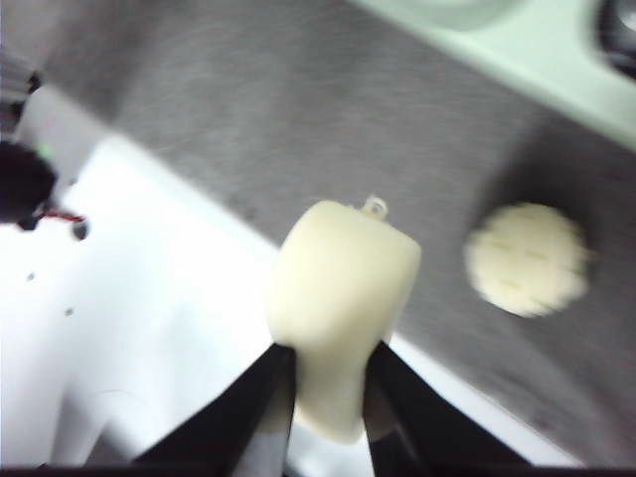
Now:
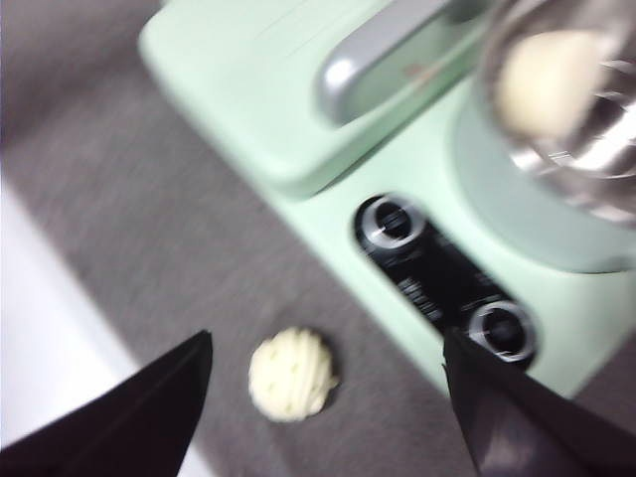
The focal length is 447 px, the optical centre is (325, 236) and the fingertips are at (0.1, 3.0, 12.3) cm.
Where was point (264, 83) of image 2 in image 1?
out of view
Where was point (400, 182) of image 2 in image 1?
out of view
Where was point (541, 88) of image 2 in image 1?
out of view
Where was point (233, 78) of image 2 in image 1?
out of view
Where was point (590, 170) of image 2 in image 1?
out of view
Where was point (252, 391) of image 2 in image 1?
[482, 287]
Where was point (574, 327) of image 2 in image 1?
out of view
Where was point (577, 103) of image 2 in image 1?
out of view
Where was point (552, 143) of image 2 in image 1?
out of view
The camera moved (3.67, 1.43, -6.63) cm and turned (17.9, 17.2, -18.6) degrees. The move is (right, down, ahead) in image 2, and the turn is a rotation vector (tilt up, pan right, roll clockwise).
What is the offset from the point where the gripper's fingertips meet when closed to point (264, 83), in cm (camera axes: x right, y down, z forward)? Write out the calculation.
Match in image 1: out of view, so can't triangulate
Estimated depth: about 27.8 cm
Right of the camera = (x - centre x) * depth / focal length = (264 - 325) * 27.8 / 447 = -3.8 cm
Down from the camera = (y - centre y) * depth / focal length = (83 - 236) * 27.8 / 447 = -9.5 cm
Offset = (right, down, depth) - fingertips = (-3.8, -9.5, 27.8) - (0.1, 3.0, 12.3) = (-3.9, -12.5, 15.5) cm
Is that point where the fingertips would close? no
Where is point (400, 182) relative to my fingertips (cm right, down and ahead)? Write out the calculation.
Match in image 1: out of view, so can't triangulate
Estimated depth: about 29.1 cm
Right of the camera = (x - centre x) * depth / focal length = (400 - 325) * 29.1 / 447 = 4.9 cm
Down from the camera = (y - centre y) * depth / focal length = (182 - 236) * 29.1 / 447 = -3.5 cm
Offset = (right, down, depth) - fingertips = (4.9, -3.5, 29.1) - (0.1, 3.0, 12.3) = (4.8, -6.5, 16.8) cm
Is that point where the fingertips would close? no
